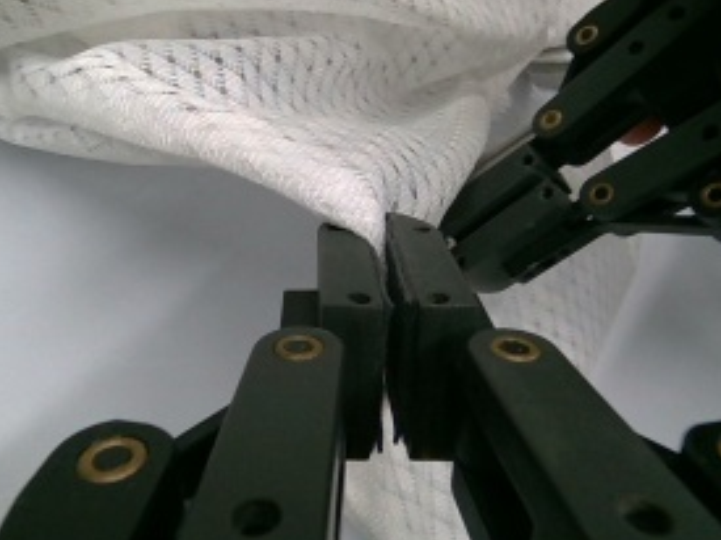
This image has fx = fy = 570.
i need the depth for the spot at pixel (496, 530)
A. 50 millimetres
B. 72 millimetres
B.
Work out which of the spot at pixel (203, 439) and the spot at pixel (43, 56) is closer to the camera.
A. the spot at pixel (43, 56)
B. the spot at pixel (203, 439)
B.
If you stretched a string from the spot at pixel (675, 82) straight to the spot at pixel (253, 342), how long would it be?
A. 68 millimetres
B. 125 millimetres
B.
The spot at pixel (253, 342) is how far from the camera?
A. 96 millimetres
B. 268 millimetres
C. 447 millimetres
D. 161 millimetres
D.
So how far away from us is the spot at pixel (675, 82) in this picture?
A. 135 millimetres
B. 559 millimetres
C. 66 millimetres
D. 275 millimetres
A.
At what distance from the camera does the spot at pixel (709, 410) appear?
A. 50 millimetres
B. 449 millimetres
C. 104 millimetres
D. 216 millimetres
D.
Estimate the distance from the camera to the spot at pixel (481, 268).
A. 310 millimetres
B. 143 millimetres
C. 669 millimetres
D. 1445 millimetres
B.
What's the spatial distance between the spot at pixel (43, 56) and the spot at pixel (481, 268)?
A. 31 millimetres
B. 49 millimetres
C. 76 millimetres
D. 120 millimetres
D.
